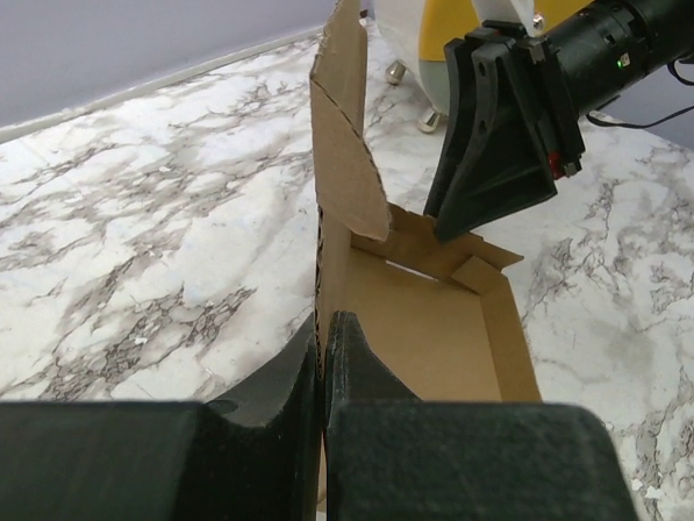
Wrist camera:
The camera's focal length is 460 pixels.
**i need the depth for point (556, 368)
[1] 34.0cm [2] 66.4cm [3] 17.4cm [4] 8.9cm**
[1] 34.0cm

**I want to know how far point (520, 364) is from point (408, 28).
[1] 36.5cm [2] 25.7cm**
[1] 36.5cm

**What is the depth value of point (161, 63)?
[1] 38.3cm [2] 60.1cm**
[2] 60.1cm

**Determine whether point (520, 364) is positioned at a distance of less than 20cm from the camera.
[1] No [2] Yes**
[1] No

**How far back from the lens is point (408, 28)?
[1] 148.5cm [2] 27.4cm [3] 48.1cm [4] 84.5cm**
[3] 48.1cm

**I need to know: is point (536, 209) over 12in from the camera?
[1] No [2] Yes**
[2] Yes

